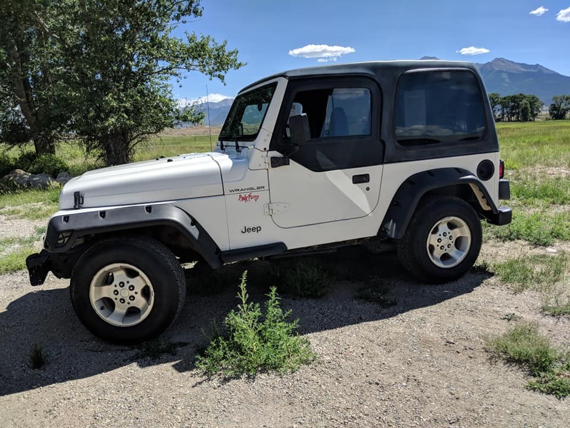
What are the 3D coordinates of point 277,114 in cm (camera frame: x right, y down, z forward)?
(-7, -96, 411)

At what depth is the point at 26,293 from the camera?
17.5 ft

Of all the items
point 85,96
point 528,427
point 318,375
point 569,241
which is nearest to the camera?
point 528,427

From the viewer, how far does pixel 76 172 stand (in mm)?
16375

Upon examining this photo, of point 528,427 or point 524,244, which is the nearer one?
point 528,427

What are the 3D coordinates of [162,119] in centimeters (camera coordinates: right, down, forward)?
(-418, -324, 1458)

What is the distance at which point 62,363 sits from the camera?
143 inches

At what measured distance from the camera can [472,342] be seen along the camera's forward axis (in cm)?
360

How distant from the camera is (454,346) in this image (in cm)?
356

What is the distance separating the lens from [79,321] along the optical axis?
4465mm

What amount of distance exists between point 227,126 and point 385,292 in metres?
2.73

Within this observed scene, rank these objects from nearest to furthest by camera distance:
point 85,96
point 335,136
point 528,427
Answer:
point 528,427
point 335,136
point 85,96

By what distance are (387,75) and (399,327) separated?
8.35 feet

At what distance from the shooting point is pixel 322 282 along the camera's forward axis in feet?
15.7

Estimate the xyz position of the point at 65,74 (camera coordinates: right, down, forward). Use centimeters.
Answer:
(-686, -437, 1332)

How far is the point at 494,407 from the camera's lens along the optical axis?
2.78 m

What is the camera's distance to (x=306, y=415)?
2.81m

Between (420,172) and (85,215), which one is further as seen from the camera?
(420,172)

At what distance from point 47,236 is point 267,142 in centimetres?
209

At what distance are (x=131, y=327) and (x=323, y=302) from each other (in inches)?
76.0

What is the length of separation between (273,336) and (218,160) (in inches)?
69.1

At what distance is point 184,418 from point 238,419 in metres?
0.36

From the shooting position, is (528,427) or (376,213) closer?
(528,427)
